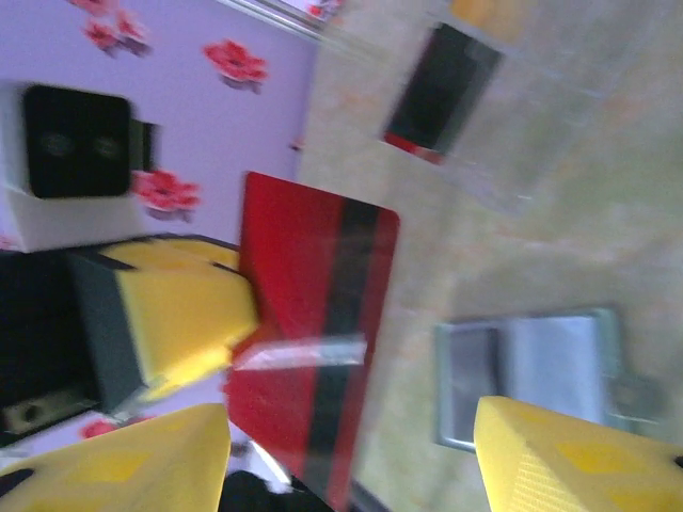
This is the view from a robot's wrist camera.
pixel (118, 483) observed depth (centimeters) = 6.1
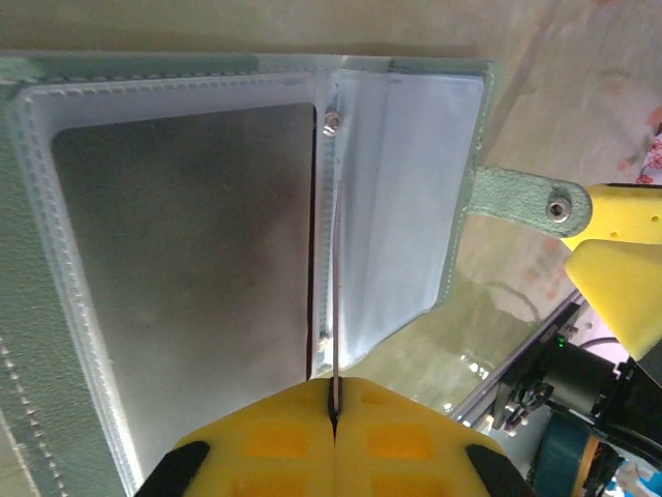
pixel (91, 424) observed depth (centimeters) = 9.1
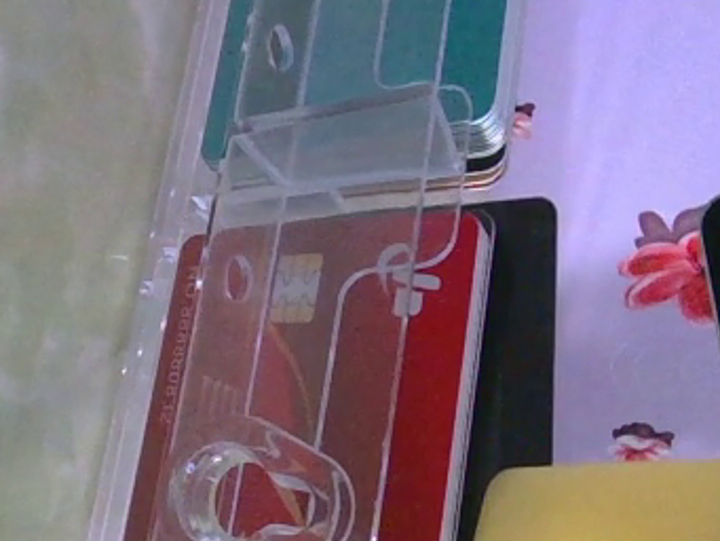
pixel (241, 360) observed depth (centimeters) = 11.9
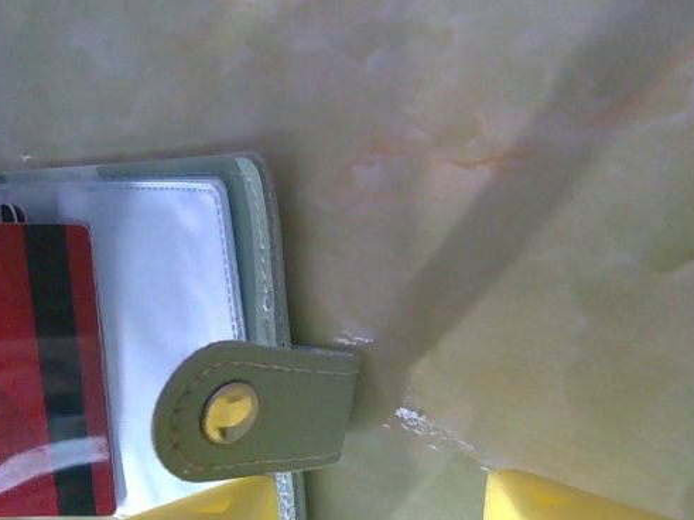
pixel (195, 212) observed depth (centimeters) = 11.9
